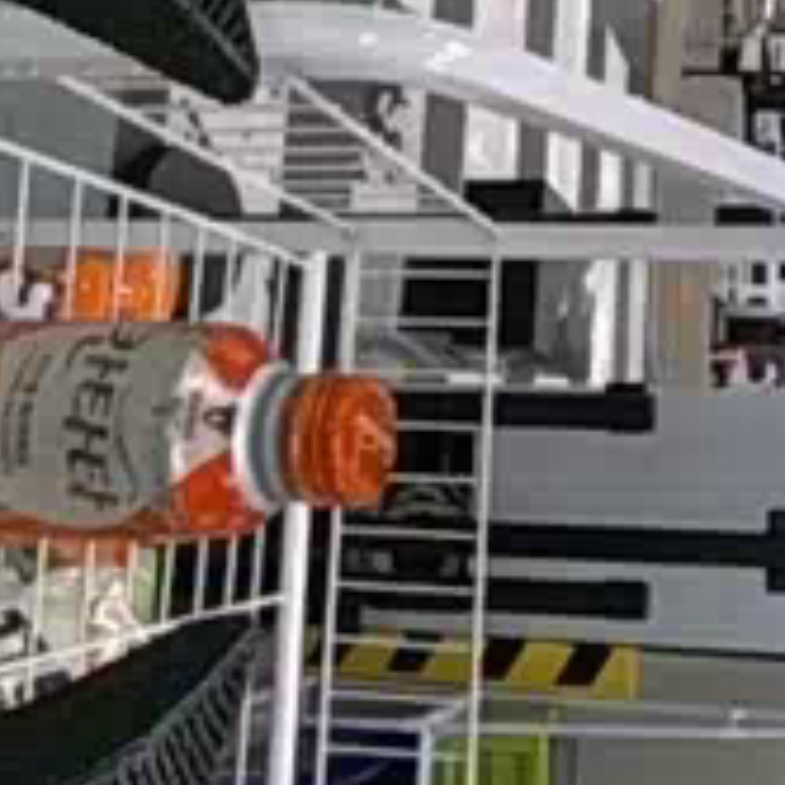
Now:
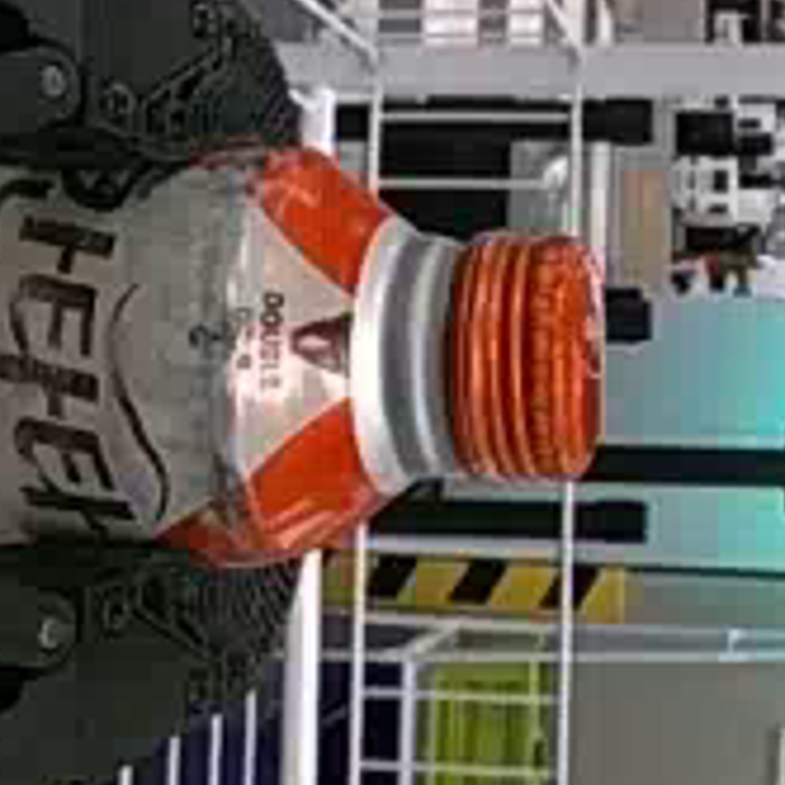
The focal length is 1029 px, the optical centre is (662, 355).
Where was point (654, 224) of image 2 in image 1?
[693, 316]
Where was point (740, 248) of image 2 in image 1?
[780, 338]
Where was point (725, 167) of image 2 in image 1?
[764, 261]
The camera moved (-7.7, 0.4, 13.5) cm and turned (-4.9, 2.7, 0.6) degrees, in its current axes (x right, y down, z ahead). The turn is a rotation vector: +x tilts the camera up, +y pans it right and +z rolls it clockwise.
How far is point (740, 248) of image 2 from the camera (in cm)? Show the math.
Match in image 1: (780, 338)
Lens distortion: small
With the camera's turn undone = (780, 338) rotated by (4.9, -2.7, -0.6) degrees = (731, 249)
Disparity in x = 731 − 740 = -9 px, too small to triangulate
Depth by eye ≈ 773.9 cm
